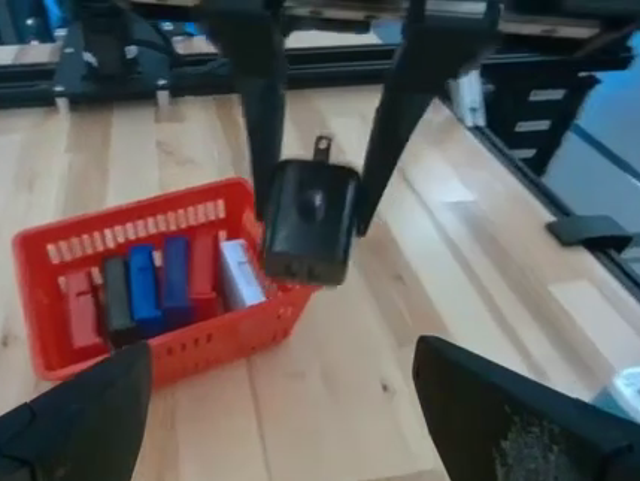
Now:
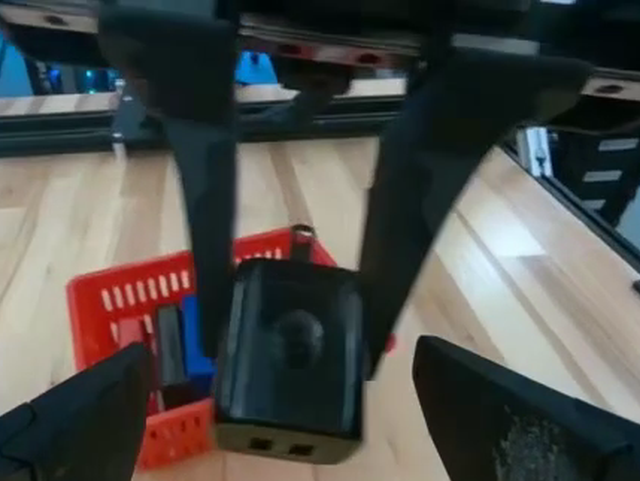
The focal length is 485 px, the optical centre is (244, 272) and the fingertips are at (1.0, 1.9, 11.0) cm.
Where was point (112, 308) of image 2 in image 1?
[59, 261]
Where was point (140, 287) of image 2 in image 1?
[87, 240]
